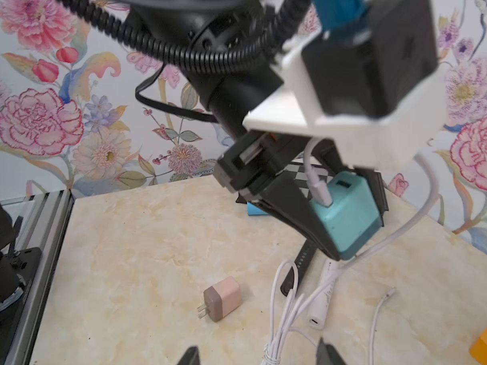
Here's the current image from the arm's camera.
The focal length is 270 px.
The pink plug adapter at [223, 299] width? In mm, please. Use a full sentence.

Width-wise, the pink plug adapter at [223, 299] comes in at 43 millimeters.

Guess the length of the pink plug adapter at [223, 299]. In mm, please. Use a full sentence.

The span of the pink plug adapter at [223, 299] along its longest direction is 71 millimeters.

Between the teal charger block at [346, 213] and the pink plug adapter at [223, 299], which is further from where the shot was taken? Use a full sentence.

For the pink plug adapter at [223, 299] versus the teal charger block at [346, 213], the deeper object is the pink plug adapter.

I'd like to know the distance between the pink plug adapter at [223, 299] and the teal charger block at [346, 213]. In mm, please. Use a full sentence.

The segment joining the pink plug adapter at [223, 299] and the teal charger block at [346, 213] has a length of 241 millimeters.

